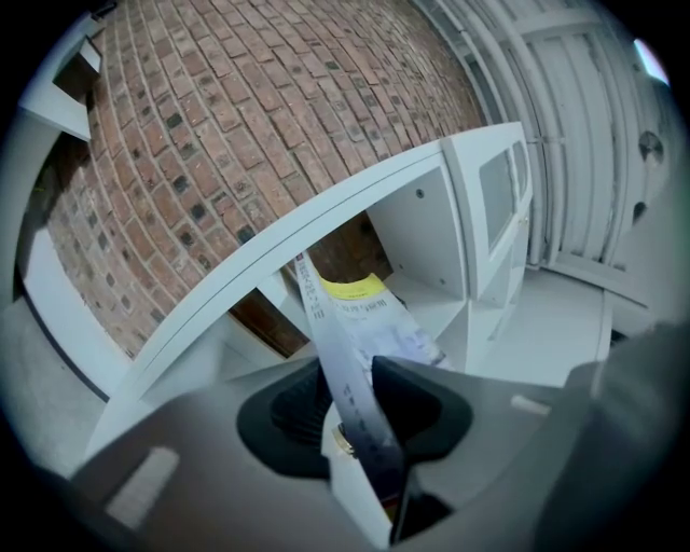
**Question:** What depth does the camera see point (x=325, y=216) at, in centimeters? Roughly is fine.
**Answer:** about 13 centimeters

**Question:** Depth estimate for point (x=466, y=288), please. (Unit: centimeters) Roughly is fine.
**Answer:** about 28 centimeters

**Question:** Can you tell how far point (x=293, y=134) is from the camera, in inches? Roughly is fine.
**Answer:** about 13 inches

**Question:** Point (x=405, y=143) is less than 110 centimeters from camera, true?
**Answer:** yes

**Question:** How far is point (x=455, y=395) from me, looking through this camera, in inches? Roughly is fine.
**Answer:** about 2 inches

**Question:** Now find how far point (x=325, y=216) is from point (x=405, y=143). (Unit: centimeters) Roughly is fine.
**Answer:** about 57 centimeters

